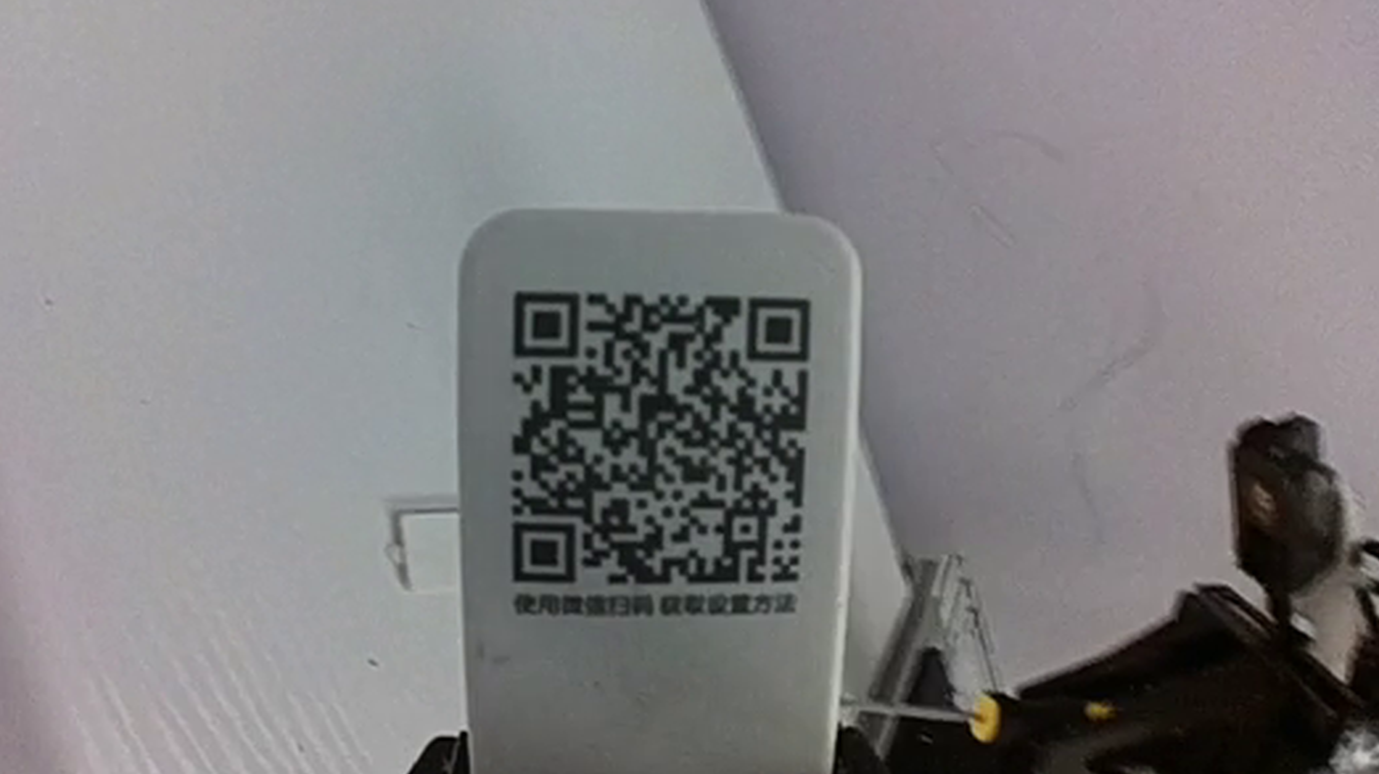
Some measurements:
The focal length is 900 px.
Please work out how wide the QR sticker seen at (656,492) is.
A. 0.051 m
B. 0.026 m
B. 0.026 m
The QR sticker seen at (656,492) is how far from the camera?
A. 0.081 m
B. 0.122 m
A. 0.081 m
